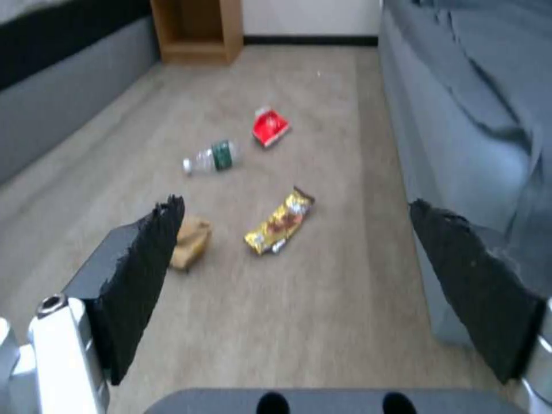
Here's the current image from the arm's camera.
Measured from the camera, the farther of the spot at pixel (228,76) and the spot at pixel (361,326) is the spot at pixel (228,76).
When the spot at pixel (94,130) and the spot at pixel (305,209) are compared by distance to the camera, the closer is the spot at pixel (305,209).
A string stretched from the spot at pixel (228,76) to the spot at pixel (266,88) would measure 251 mm.
